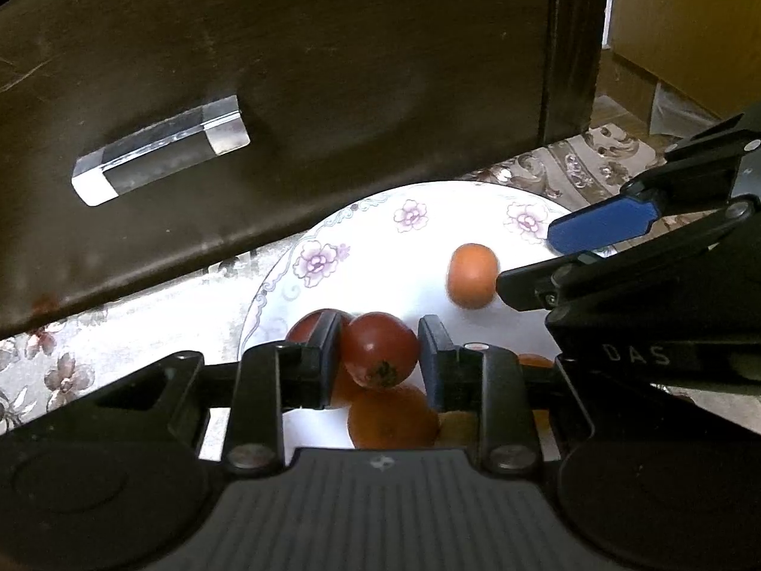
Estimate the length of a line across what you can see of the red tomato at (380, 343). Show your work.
Actual size ~ 2.5 cm
Edge pixels: (380, 312), (380, 388)
Apparent size = 388 - 312 = 76 px
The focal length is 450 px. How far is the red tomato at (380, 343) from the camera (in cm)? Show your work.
Distance from the camera = focal length * actual size / apparent size = 450 * 2.5 / 76 = 14.8 cm
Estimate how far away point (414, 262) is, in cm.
23.0
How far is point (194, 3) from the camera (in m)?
0.16
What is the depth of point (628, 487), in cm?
4.6
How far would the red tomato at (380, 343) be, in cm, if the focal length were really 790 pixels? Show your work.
Distance from the camera = focal length * actual size / apparent size = 790 * 2.5 / 76 = 26.0 cm
